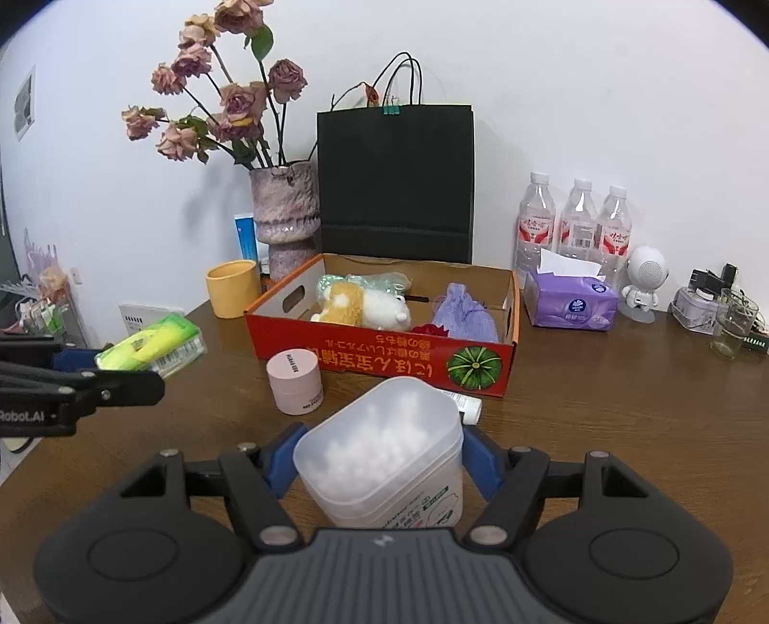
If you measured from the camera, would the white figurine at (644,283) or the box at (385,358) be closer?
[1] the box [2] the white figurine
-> 1
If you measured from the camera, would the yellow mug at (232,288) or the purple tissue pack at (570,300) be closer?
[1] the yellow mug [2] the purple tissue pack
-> 2
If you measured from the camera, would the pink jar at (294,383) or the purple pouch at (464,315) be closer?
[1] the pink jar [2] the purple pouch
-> 1
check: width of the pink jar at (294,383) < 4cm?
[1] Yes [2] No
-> 2
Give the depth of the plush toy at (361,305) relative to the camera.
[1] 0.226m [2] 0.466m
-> 2
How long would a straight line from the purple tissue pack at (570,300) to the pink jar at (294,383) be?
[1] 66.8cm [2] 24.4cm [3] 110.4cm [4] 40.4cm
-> 4
